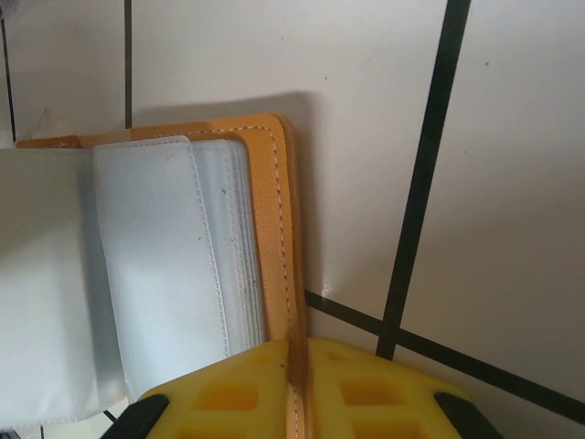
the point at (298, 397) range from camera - 8.9 centimetres
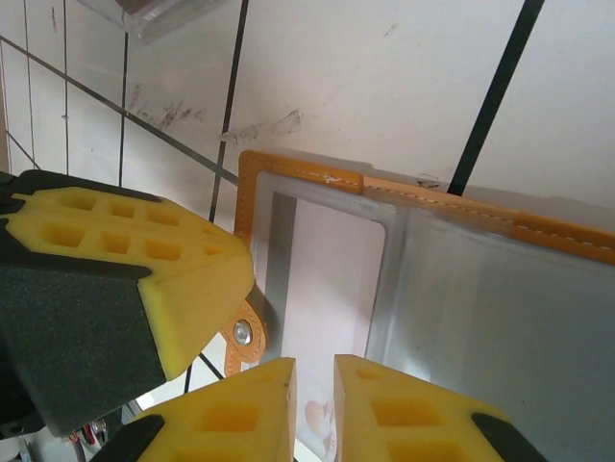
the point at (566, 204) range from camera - 8.1 centimetres
